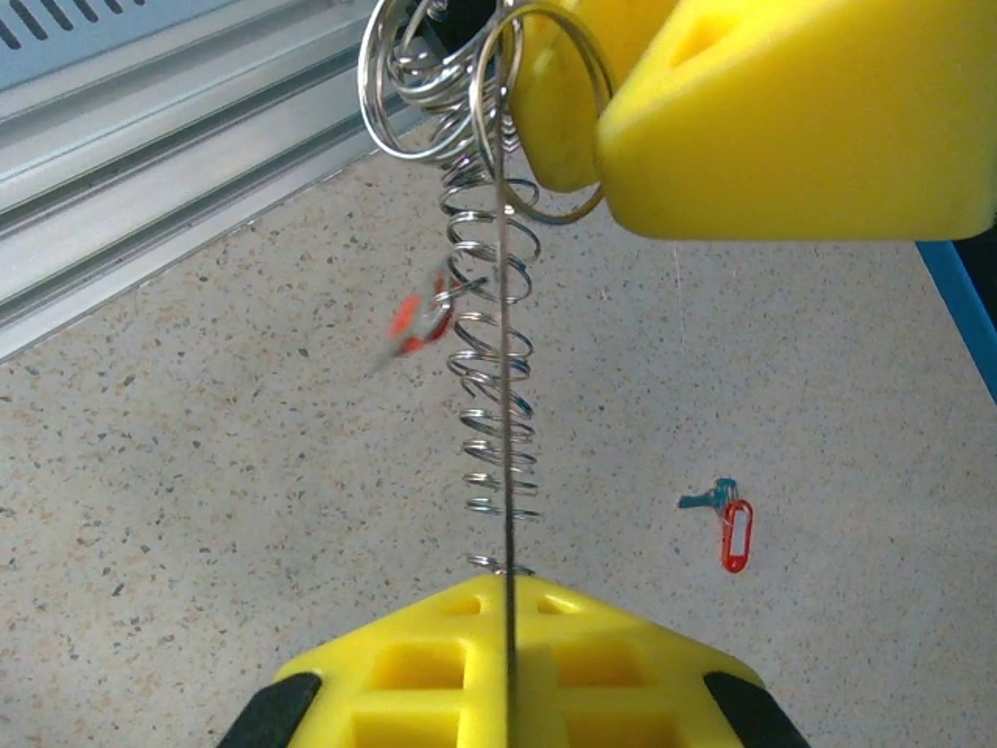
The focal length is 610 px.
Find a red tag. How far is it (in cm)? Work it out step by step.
Location: (739, 515)
Endpoints: (735, 572), (739, 499)
Size in the image = √((739 - 735)² + (572 - 499)²) = 73 px
Real size ≈ 4.8 cm
Distance from the camera = focal length × real size / size in the image = 610 × 4.8 / 73 = 40.1 cm
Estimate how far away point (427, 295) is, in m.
0.322
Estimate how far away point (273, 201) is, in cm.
28.9
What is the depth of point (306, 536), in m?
0.281
